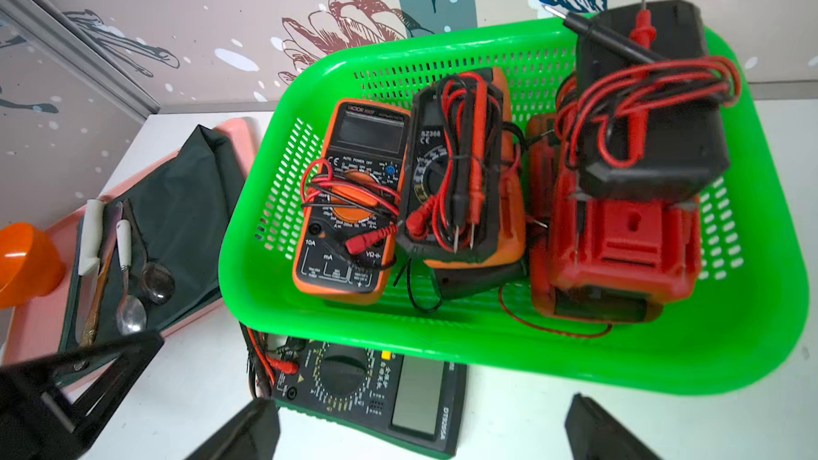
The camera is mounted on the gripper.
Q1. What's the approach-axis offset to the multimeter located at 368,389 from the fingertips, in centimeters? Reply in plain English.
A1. The approach-axis offset between the TCP and the multimeter located at 368,389 is 11.1 cm.

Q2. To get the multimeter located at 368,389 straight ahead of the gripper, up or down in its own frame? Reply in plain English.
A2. In the gripper frame, the vertical direction toward the multimeter located at 368,389 is down.

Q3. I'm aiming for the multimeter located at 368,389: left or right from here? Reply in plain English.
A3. To grasp the multimeter located at 368,389, the jaws have to slide left.

